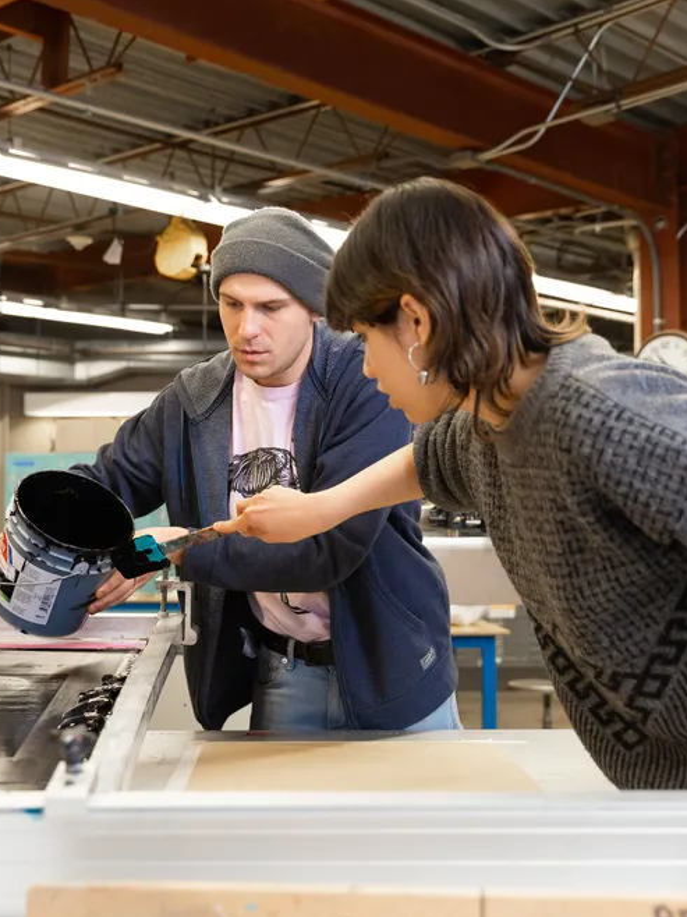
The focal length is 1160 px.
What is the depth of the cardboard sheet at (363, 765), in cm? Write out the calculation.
Edges: (192, 765), (522, 767)
Actual size ≈ 35.0 cm
Size in the image = √((522 − 192)² + (767 − 765)²) = 330 px
Depth = focal length × actual size ÷ size in the image = 1160 × 35.0 ÷ 330 = 123.0 cm
